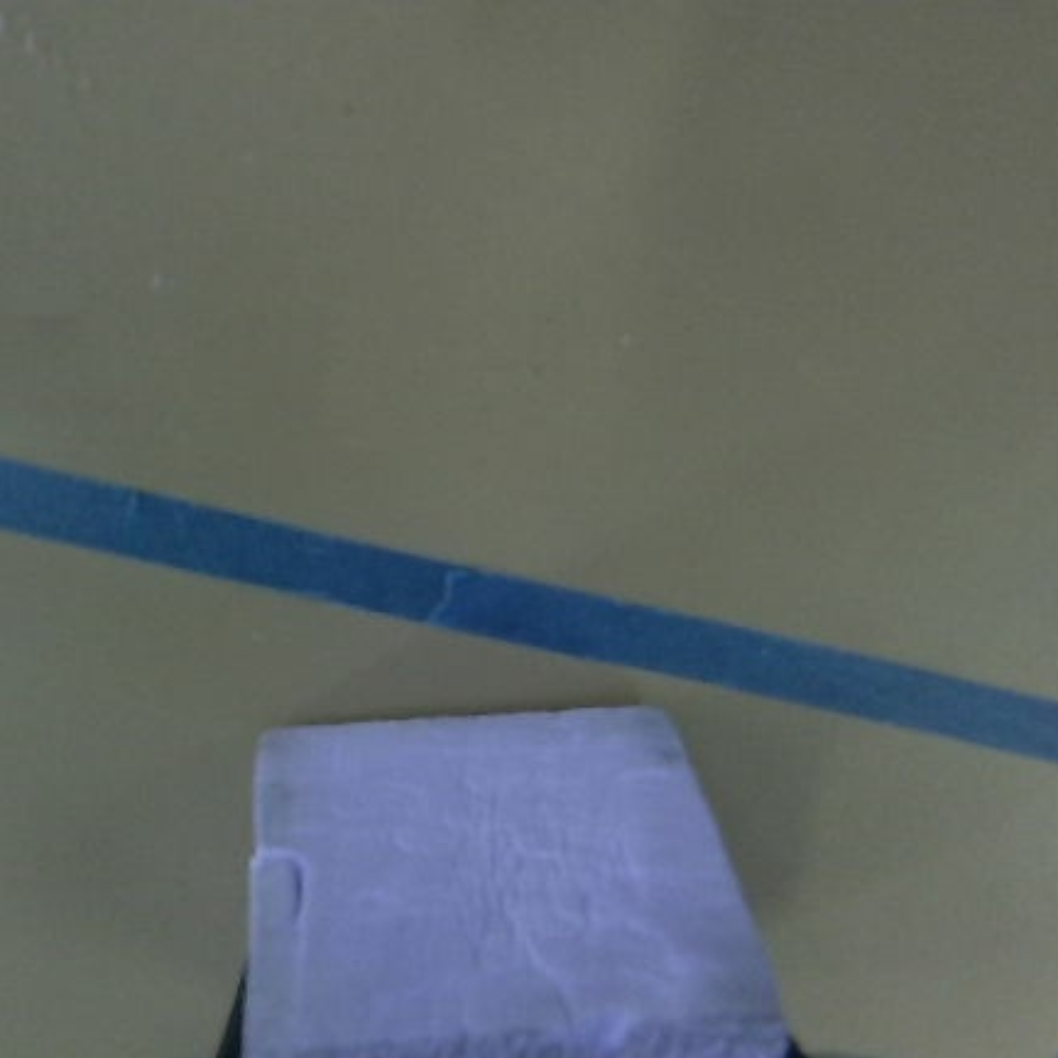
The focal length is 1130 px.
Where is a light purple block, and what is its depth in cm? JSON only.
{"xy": [513, 973], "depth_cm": 11.8}
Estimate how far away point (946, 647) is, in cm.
16.9
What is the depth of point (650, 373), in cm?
14.8
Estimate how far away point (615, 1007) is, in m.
0.114
